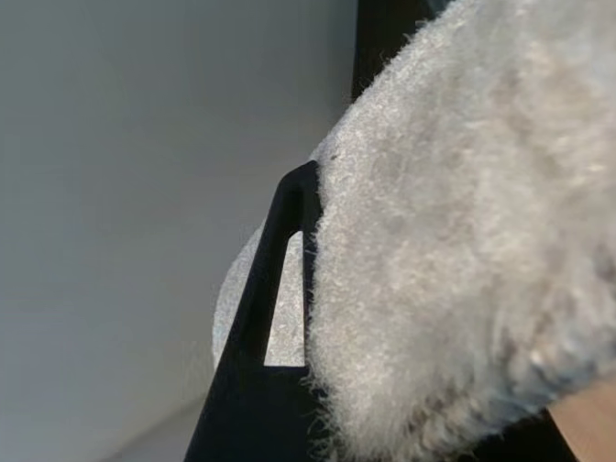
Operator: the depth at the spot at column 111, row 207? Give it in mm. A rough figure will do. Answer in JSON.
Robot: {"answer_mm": 328}
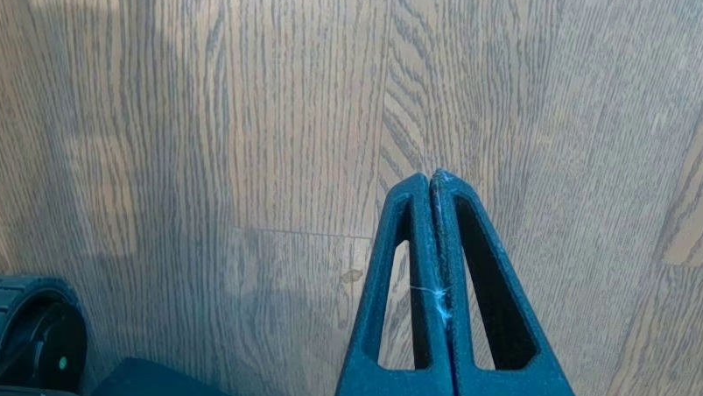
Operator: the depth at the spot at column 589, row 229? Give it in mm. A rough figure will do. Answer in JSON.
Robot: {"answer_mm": 473}
